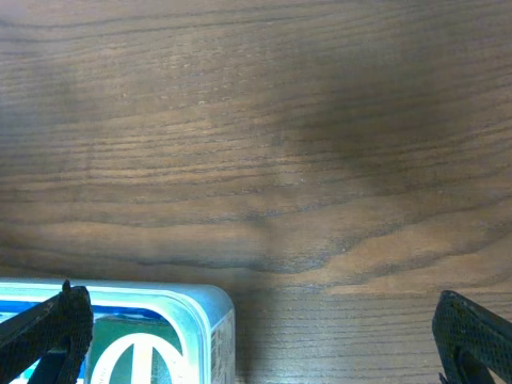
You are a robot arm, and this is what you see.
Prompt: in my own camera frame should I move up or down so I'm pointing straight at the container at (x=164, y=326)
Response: Down.

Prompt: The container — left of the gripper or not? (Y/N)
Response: Y.

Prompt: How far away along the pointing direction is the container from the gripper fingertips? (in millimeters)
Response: 60 millimetres.

